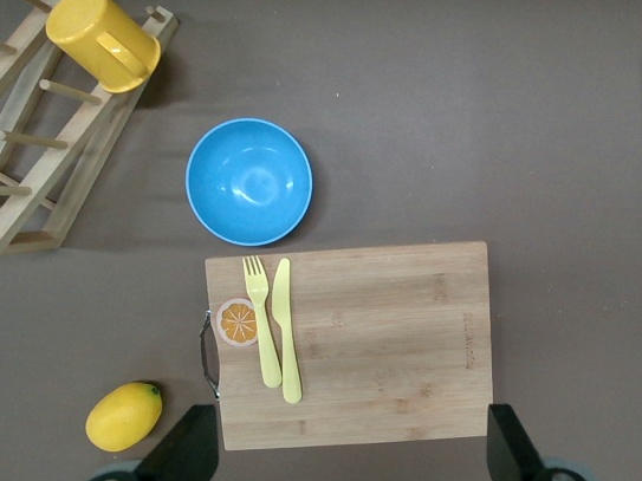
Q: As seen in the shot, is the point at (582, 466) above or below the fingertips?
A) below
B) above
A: A) below
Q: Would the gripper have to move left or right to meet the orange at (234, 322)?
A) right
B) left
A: B) left
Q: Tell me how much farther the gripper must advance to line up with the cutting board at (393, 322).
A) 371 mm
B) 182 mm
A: A) 371 mm
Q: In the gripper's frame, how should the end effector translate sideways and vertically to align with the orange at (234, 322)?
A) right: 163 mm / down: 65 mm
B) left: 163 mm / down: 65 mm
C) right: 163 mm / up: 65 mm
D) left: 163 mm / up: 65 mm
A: B) left: 163 mm / down: 65 mm
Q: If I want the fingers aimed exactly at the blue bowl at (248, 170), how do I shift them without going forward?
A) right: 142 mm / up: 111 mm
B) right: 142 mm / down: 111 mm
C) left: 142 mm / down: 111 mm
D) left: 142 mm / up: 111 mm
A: D) left: 142 mm / up: 111 mm
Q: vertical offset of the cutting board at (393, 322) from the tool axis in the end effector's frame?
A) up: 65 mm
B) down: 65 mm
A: B) down: 65 mm
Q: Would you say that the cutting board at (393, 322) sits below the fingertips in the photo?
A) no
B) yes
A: A) no
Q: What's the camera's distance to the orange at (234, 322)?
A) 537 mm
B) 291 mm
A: A) 537 mm
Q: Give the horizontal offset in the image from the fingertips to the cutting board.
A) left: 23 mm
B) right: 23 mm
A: B) right: 23 mm
